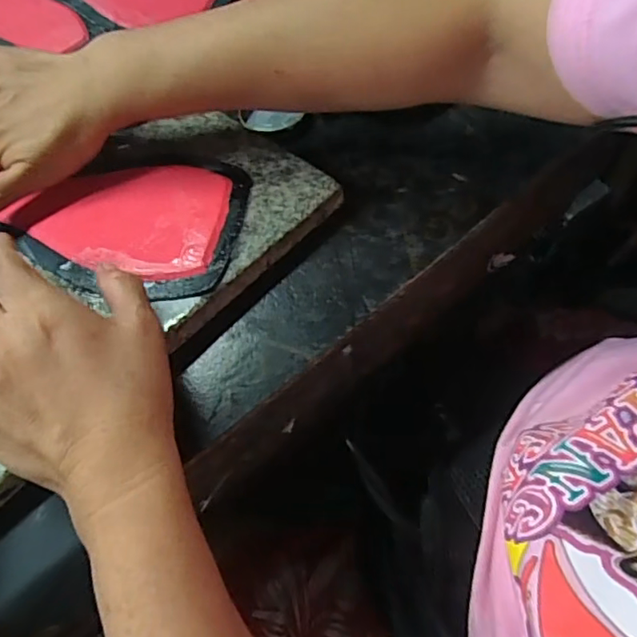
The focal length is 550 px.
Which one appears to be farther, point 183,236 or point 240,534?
point 240,534

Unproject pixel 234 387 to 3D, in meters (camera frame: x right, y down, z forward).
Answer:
(-0.045, 0.035, 0.294)

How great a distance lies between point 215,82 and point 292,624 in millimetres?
368

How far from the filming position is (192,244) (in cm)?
31.3

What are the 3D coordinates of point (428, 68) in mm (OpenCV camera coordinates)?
(56, -131, 281)

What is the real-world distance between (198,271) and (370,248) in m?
0.105

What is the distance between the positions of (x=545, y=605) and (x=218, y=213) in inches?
9.72

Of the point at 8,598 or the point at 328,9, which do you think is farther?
the point at 328,9

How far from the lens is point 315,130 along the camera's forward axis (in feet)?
1.260

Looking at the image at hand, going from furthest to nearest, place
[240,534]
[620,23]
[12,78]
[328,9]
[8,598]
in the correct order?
[240,534] → [12,78] → [328,9] → [8,598] → [620,23]

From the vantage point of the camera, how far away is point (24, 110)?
306 millimetres

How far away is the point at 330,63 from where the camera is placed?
0.922ft

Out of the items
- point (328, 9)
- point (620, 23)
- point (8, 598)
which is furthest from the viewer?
point (328, 9)

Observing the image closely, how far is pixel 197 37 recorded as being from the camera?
287 millimetres

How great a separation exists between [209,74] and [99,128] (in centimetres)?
7.4

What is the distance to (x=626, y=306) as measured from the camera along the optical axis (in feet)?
3.299

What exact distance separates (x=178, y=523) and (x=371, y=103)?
0.789ft

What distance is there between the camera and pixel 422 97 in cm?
31.0

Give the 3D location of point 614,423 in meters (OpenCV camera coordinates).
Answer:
(0.150, 0.052, 0.302)

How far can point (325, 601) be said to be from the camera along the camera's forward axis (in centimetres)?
41.3

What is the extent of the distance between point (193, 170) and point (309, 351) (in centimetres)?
14.1

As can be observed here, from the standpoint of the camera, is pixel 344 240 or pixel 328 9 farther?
pixel 344 240

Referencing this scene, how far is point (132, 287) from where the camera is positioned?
10.60 inches
